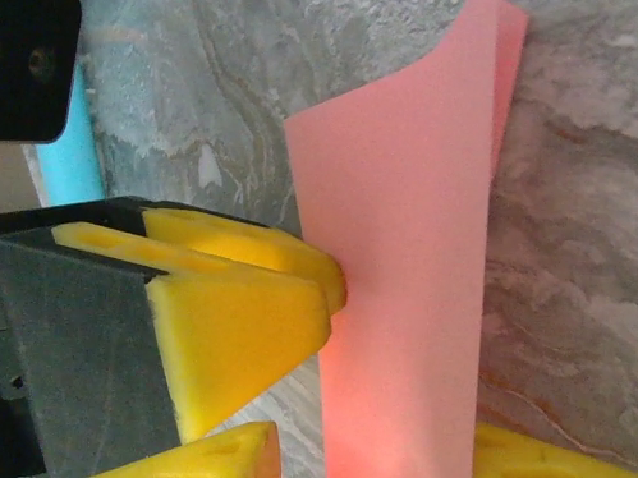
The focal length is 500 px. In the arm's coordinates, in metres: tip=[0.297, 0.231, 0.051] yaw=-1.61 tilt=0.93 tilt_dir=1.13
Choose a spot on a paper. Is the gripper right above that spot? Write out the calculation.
Paper: pixel (391, 157)
Spot straight below the gripper: (474, 392)
Gap right in the picture ≈ -0.019 m
Gap up in the picture ≈ 0.054 m
Picture right, in the arm's axes = (cos(yaw), sin(yaw)) = (cos(-1.61), sin(-1.61)) = (-0.039, -0.999)
Picture up, in the arm's axes = (-sin(yaw), cos(yaw)) = (0.999, -0.039)
Move = gap right * picture right + gap up * picture up = -0.019 * (-0.039, -0.999) + 0.054 * (0.999, -0.039) = (0.055, 0.017) m
Goal = tip + move = (0.297, 0.231) + (0.055, 0.017) = (0.352, 0.248) m
Length of the move = sqrt(0.055^2 + 0.017^2) = 0.058 m
Lined up (within 0.02 m)? 0.058 >= 0.02, so no
